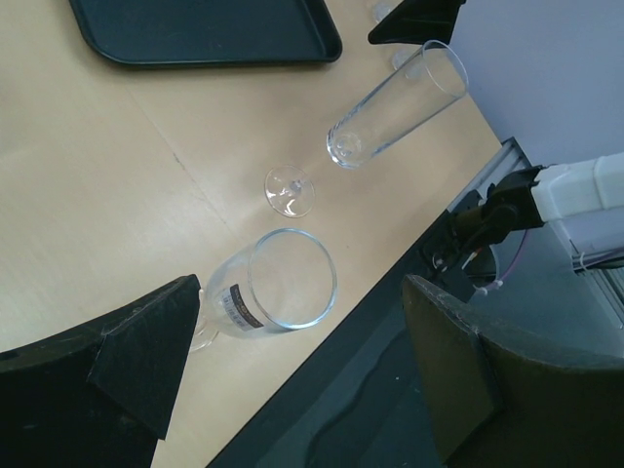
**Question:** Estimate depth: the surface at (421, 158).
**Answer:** Approx. 24.6 inches.

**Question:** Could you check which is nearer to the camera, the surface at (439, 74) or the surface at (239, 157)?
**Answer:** The surface at (439, 74).

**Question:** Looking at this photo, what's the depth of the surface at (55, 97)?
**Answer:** Approx. 14.0 inches.

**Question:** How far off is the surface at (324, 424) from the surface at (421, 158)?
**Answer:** Approx. 16.9 inches.

